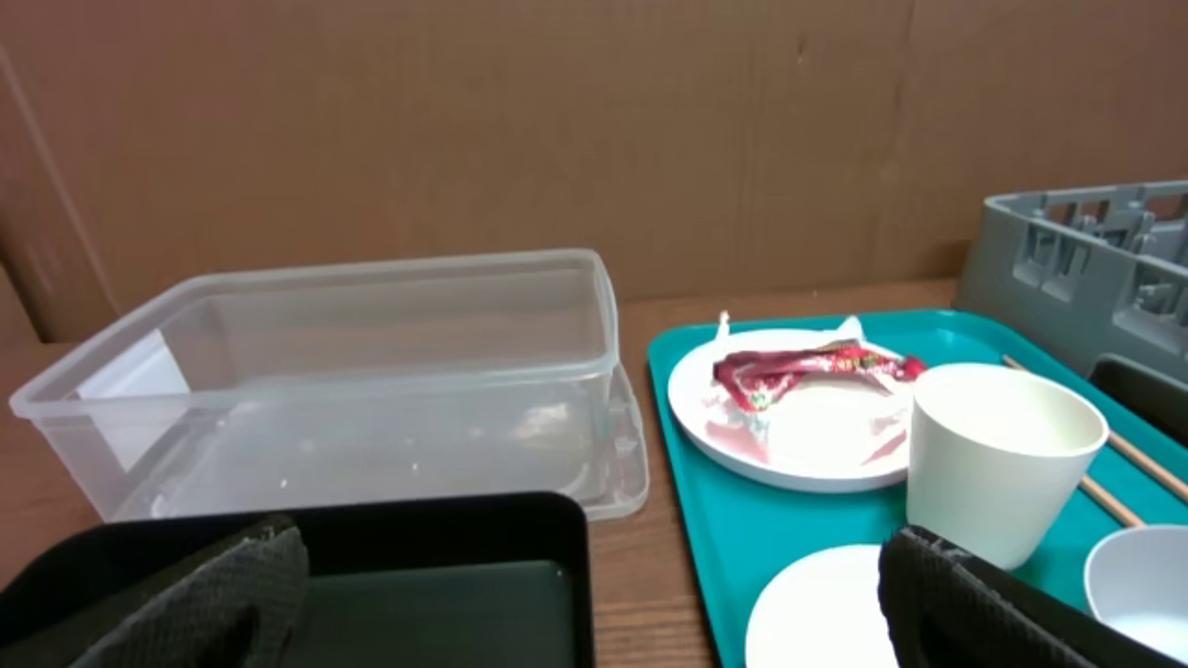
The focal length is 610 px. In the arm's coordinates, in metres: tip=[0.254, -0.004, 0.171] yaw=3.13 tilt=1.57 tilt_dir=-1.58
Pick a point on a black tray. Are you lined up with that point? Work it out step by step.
Black tray: pixel (372, 576)
Going straight down, the gripper lands: below the image
Offset right in the image ≈ -0.127 m
Offset up in the image ≈ 0.160 m
Image right, in the arm's axes = (cos(yaw), sin(yaw)) = (cos(3.13), sin(3.13)) = (-1.000, 0.012)
Image up, in the arm's axes = (-sin(yaw), cos(yaw)) = (-0.012, -1.000)
Move = offset right * image right + offset up * image up = -0.127 * (-1.000, 0.012) + 0.160 * (-0.012, -1.000) = (0.125, -0.162) m
Goal = tip + move = (0.254, -0.004) + (0.125, -0.162) = (0.379, -0.166) m
Length of the move = sqrt(0.125^2 + (-0.162)^2) = 0.205 m
Lined up (within 0.02 m)? 0.205 >= 0.02, so no
